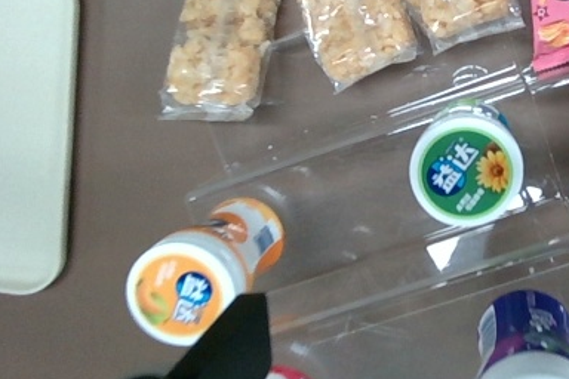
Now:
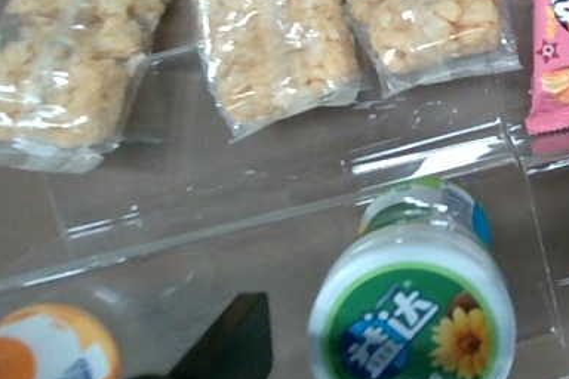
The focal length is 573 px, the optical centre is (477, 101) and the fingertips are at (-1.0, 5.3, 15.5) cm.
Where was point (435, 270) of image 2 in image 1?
[475, 131]
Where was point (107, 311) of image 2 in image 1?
[273, 202]
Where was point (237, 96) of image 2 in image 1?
[336, 62]
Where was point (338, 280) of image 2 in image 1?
[424, 140]
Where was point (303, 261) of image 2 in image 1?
[387, 167]
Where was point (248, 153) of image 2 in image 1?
[344, 103]
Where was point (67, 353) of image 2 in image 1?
[258, 221]
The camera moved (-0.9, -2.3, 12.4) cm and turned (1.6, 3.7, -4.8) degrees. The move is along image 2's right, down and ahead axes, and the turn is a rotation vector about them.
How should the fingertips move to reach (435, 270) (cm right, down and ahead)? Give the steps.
Same point in image 1: (475, 131)
Lens distortion: small
Without the rotation = (475, 131) rotated by (-1.6, -3.7, 4.8) degrees = (435, 145)
Disparity in y = 145 − 270 = -125 px
Pixels from centre = 145 − 101 = 44 px
Depth = (focal length × move down − pixels from centre × move ahead) ÷ disparity = (573 × (-2.3) − 44 × 12.4) ÷ (-125) = (-1317.9 − 545.6) ÷ (-125) = -1863.5 ÷ (-125) = 14.9 cm
Right of the camera = (x − centre x) × depth ÷ focal length = (435 − 477) × 14.9 ÷ 573 = -1.1 cm
Down from the camera = (y − centre y) × depth ÷ focal length = (270 − 101) × 14.9 ÷ 573 = 4.4 cm
From the fingertips = (right, down, depth) − fingertips = (-1.1, 4.4, 14.9) − (-1.0, 5.3, 15.5) = (-0.1, -0.9, -0.6) cm
Between the fingers? yes
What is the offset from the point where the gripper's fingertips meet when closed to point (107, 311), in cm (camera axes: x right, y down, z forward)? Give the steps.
Same point in image 1: (273, 202)
Lens distortion: small
Without the rotation = (273, 202) rotated by (-1.6, -3.7, 4.8) degrees = (220, 202)
Disparity in x = 220 − 107 = 113 px
Pixels from centre = 220 − 477 = -257 px
Depth = (focal length × move right − pixels from centre × move ahead) ÷ disparity = (573 × (-0.9) − (-257) × 12.4) ÷ 113 = (-515.7 − (-3186.8)) ÷ 113 = 2671.1 ÷ 113 = 23.6 cm
Right of the camera ≈ -15.5 cm
Down from the camera ≈ 8.8 cm
From the fingertips = (right, down, depth) − fingertips = (-15.5, 8.8, 23.6) − (-1.0, 5.3, 15.5) = (-14.5, 3.5, 8.1) cm
Between the fingers? no
